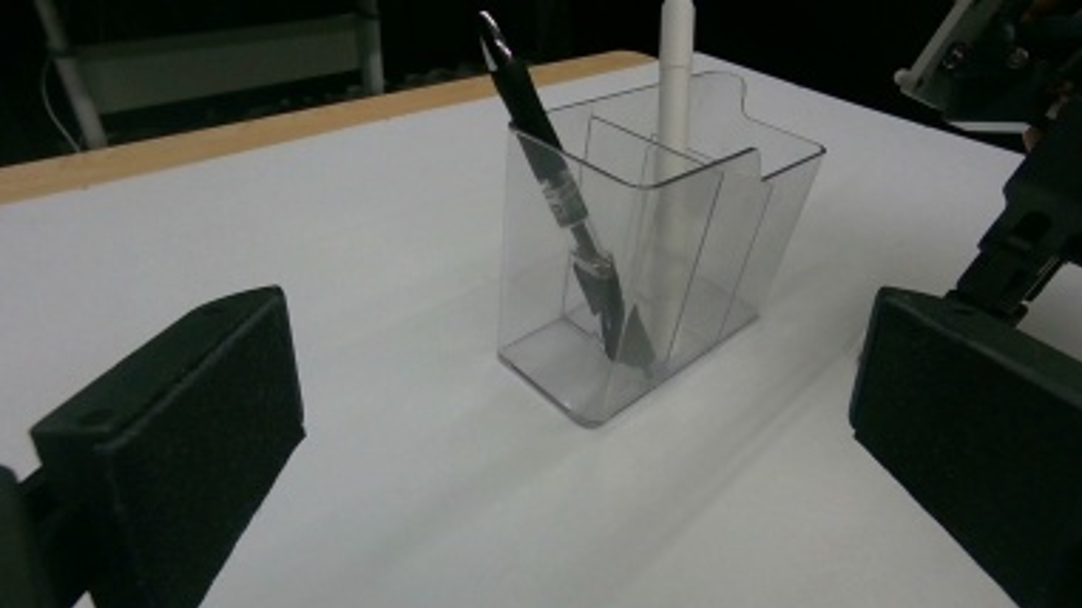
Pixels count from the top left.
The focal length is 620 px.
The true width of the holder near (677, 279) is 15 cm.
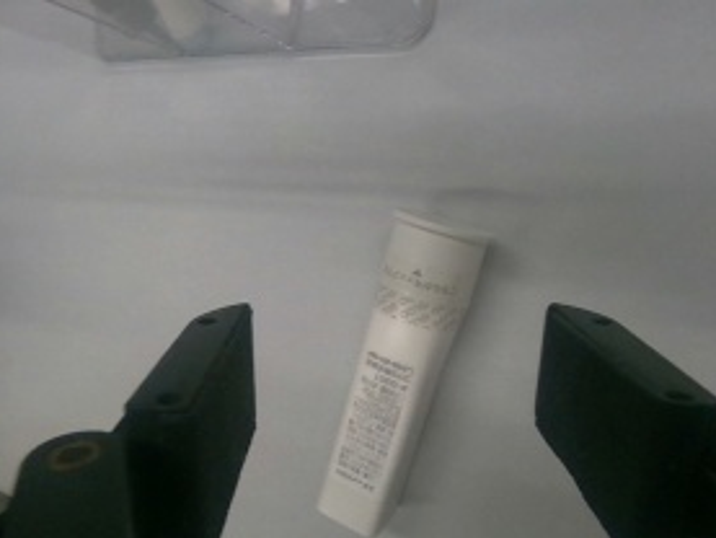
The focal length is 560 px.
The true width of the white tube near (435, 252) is 2 cm.
